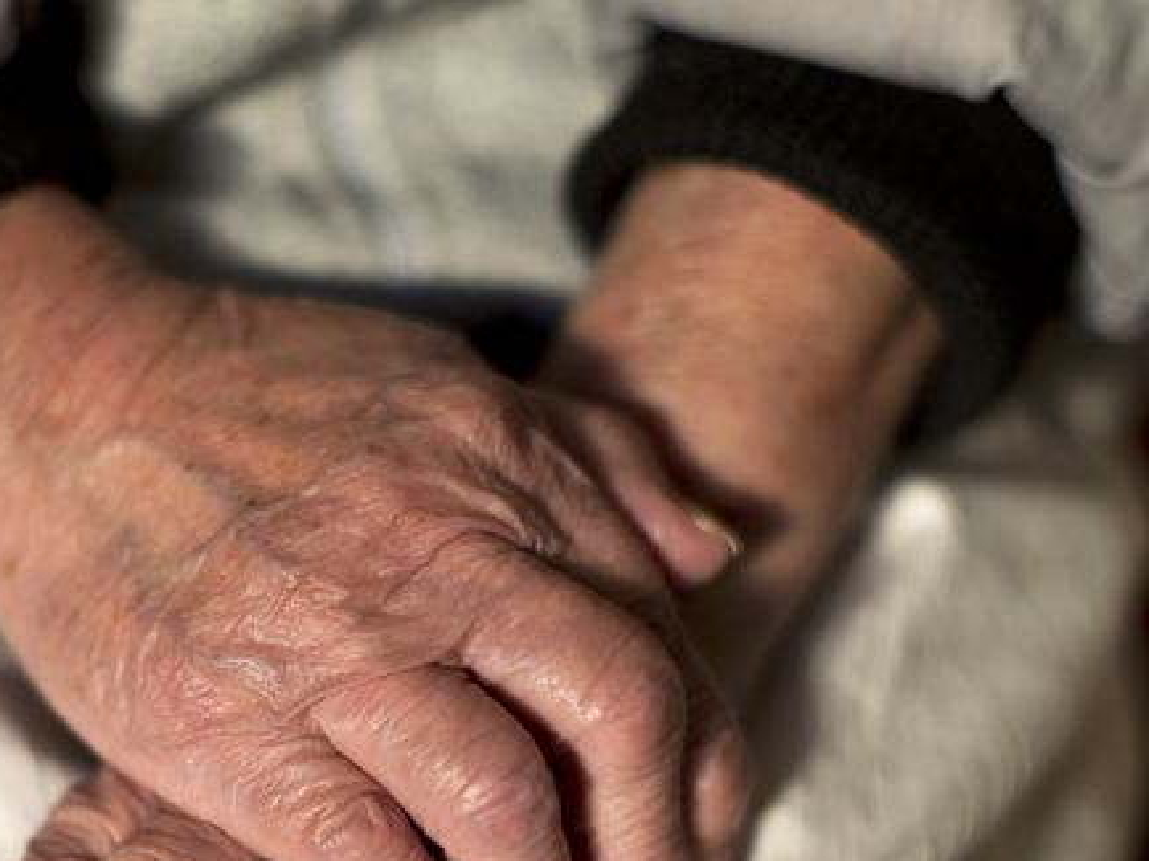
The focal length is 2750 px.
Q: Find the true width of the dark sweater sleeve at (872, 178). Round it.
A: 3 inches
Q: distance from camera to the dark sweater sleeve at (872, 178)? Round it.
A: 17 inches
